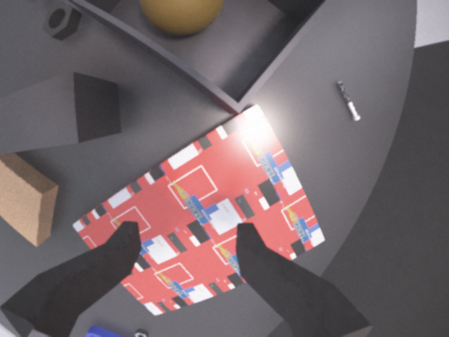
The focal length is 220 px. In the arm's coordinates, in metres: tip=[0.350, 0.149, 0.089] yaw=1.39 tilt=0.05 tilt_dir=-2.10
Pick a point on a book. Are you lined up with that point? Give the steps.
Book: pixel (207, 213)
Where the gripper would land: (195, 201)
Error right in the image ≈ 0.009 m
Error up in the image ≈ -0.010 m
Image right, in the arm's axes = (cos(yaw), sin(yaw)) = (cos(1.39), sin(1.39)) = (0.180, 0.984)
Image up, in the arm's axes = (-sin(yaw), cos(yaw)) = (-0.984, 0.180)
Move = error right × image right + error up × image up = 0.009 × (0.180, 0.984) + (-0.010) × (-0.984, 0.180) = (0.011, 0.007) m
New position = tip + move = (0.350, 0.149) + (0.011, 0.007) = (0.361, 0.156) m
Distance to move = √(0.011² + 0.007²) = 0.013 m
Lined up (within 0.02 m)? 0.013 < 0.02, so yes
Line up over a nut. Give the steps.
Nut: pixel (56, 19)
Where the gripper would land: (195, 201)
Error right in the image ≈ -0.135 m
Error up in the image ≈ 0.169 m
Image right, in the arm's axes = (cos(yaw), sin(yaw)) = (cos(1.39), sin(1.39)) = (0.180, 0.984)
Image up, in the arm's axes = (-sin(yaw), cos(yaw)) = (-0.984, 0.180)
Move = error right × image right + error up × image up = -0.135 × (0.180, 0.984) + 0.169 × (-0.984, 0.180) = (-0.191, -0.102) m
New position = tip + move = (0.350, 0.149) + (-0.191, -0.102) = (0.159, 0.047) m
Distance to move = √((-0.191)² + (-0.102)²) = 0.217 m
Lined up before the move (within 0.02 m)? 0.217 ≥ 0.02, so no
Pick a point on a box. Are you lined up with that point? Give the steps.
Box: pixel (20, 195)
Where the gripper would land: (195, 201)
Error right in the image ≈ -0.176 m
Error up in the image ≈ 0.000 m
Image right, in the arm's axes = (cos(yaw), sin(yaw)) = (cos(1.39), sin(1.39)) = (0.180, 0.984)
Image up, in the arm's axes = (-sin(yaw), cos(yaw)) = (-0.984, 0.180)
Move = error right × image right + error up × image up = -0.176 × (0.180, 0.984) + 0.000 × (-0.984, 0.180) = (-0.032, -0.173) m
New position = tip + move = (0.350, 0.149) + (-0.032, -0.173) = (0.318, -0.024) m
Distance to move = √((-0.032)² + (-0.173)²) = 0.176 m
Lined up (within 0.02 m)? 0.176 ≥ 0.02, so no
